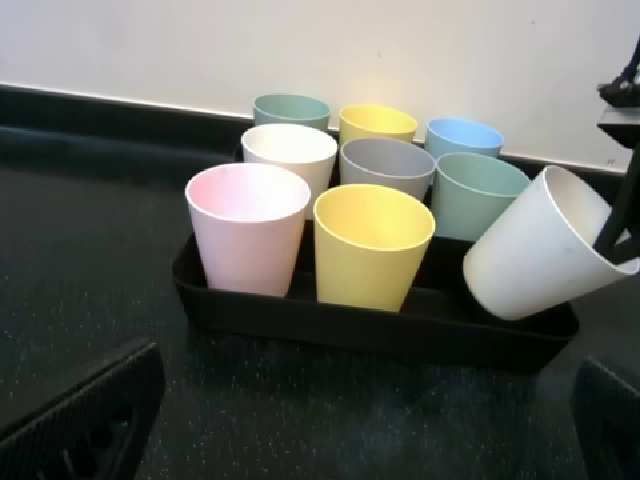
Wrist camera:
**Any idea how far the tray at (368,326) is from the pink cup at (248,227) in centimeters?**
~9.8 centimeters

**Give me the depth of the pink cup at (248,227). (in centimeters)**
~26.0 centimeters

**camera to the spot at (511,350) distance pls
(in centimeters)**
~27.5 centimeters

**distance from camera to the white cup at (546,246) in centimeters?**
~23.9 centimeters

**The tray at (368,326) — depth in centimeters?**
~27.5 centimeters

